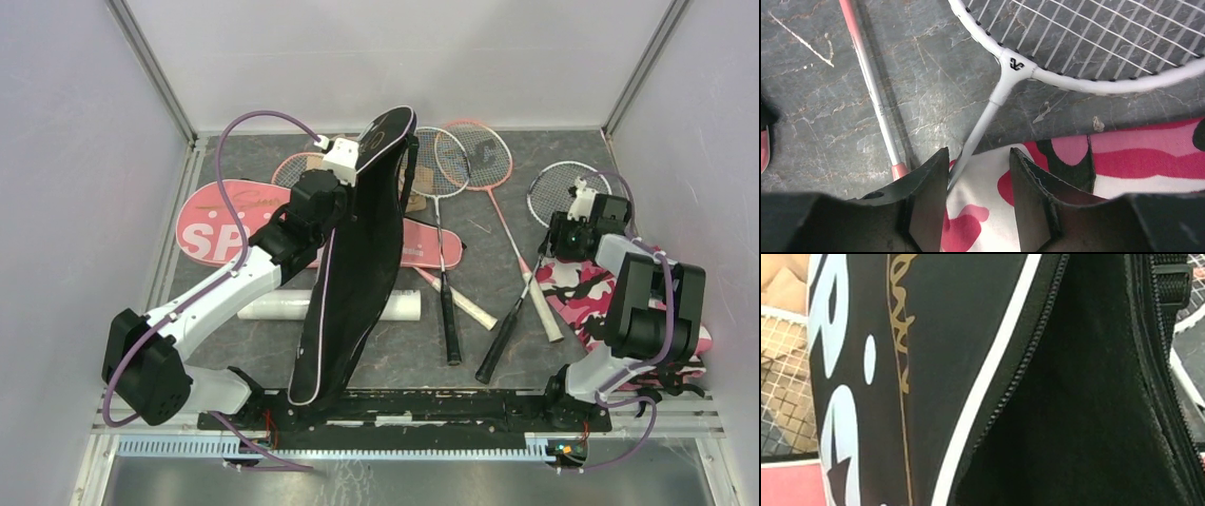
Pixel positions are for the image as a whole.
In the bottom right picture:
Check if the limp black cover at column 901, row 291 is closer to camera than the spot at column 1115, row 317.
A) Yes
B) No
A) Yes
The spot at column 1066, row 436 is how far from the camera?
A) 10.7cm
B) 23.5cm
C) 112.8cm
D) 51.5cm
B) 23.5cm
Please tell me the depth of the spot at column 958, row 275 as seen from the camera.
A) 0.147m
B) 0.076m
A) 0.147m
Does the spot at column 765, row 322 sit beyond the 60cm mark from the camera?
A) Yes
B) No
B) No
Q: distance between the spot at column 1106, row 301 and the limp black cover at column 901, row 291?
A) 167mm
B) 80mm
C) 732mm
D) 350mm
B) 80mm
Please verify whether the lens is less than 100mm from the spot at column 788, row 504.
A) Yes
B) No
B) No
